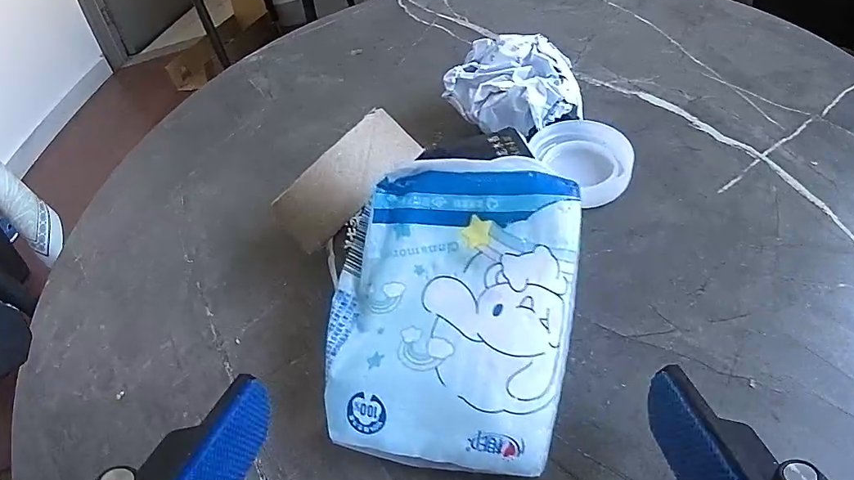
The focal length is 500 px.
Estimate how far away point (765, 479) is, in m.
0.064
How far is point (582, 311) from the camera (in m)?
0.150
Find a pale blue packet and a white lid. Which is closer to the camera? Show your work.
Pale blue packet: pixel (459, 319), depth ~ 11.5 cm
White lid: pixel (586, 163), depth ~ 18.7 cm
Comparison: 11.5 < 18.7
Closer to the camera: pale blue packet
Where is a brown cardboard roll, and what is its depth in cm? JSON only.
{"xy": [348, 180], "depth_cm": 15.2}
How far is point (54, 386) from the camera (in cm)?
15.4
